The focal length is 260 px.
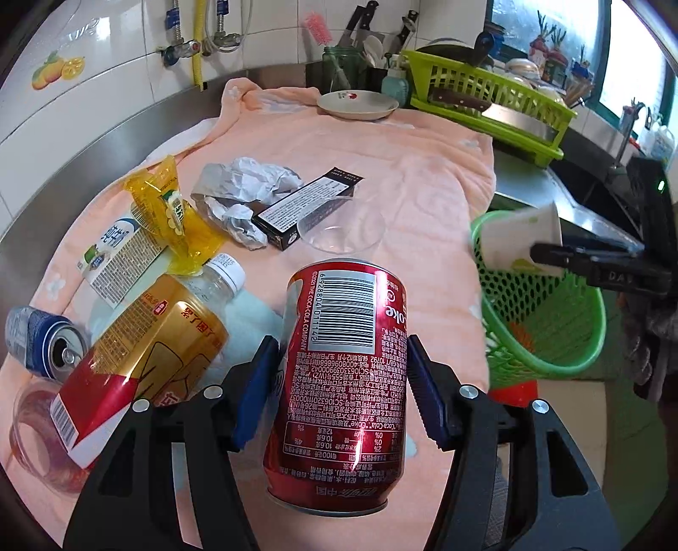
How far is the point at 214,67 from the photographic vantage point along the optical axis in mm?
413

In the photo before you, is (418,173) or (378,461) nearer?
(378,461)

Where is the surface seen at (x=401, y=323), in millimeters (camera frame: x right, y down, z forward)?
(27, 21, 111)

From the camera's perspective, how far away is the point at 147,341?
110 mm

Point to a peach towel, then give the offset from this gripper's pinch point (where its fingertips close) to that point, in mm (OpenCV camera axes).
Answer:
(382, 170), offset (57, -177, 205)

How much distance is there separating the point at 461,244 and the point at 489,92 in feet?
1.35

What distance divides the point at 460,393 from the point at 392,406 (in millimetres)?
26

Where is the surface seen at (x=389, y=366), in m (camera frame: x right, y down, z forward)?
(0.019, 0.035, 0.094)

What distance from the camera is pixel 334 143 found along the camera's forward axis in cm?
38.8

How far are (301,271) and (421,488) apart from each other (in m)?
0.15

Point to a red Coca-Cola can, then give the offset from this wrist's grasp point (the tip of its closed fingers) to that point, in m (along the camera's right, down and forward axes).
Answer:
(343, 365), offset (0.001, -0.003, -0.041)

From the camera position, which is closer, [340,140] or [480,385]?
[480,385]

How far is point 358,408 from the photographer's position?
81 millimetres

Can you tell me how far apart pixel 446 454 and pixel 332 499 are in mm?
106

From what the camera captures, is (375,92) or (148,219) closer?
(148,219)

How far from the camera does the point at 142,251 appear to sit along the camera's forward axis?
7.93 inches

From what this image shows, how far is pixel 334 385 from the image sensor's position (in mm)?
85

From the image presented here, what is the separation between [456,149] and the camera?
383mm

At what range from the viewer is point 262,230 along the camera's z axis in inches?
9.24
